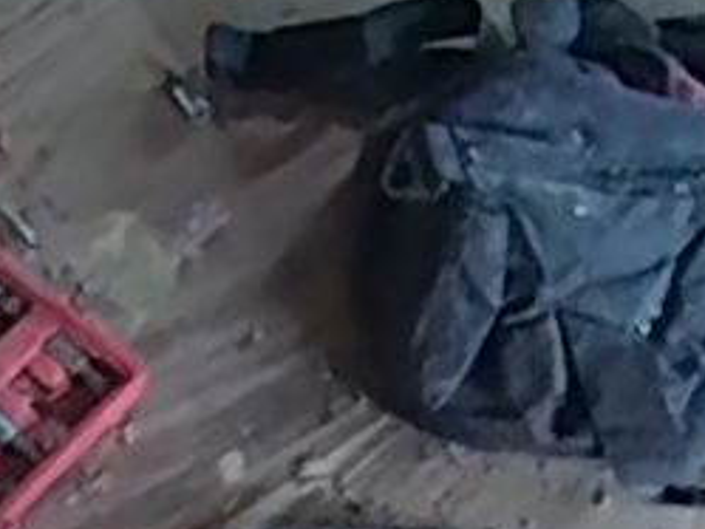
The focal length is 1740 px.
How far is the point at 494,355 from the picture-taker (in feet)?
2.460

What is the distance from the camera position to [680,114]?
31.08 inches

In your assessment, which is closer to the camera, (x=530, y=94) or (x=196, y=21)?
(x=530, y=94)

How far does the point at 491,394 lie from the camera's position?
0.746 m

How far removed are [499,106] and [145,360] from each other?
19.6 cm

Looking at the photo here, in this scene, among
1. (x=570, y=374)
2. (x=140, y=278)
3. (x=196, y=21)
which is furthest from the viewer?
(x=196, y=21)

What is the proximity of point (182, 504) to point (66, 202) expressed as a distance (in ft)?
0.569

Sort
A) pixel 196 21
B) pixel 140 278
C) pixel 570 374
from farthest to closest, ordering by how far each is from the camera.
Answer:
pixel 196 21, pixel 140 278, pixel 570 374

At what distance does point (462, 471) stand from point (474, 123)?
15.5cm

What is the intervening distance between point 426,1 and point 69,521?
0.327 meters

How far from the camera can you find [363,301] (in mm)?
793

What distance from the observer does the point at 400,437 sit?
2.554 feet

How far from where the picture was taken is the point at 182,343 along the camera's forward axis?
31.33 inches

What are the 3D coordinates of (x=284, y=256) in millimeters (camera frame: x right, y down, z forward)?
(-32, -4, 810)

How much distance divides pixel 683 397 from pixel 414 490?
0.122 meters

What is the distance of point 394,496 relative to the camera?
762mm

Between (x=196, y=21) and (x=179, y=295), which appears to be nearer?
(x=179, y=295)

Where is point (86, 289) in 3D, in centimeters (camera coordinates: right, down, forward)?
(-12.6, 1.2, 82.0)

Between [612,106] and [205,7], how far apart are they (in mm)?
238

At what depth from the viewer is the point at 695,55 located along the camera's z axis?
855 mm

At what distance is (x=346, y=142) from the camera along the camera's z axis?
0.850 m

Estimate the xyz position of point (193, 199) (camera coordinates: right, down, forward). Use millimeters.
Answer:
(-77, -31, 839)

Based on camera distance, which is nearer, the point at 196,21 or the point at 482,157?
the point at 482,157
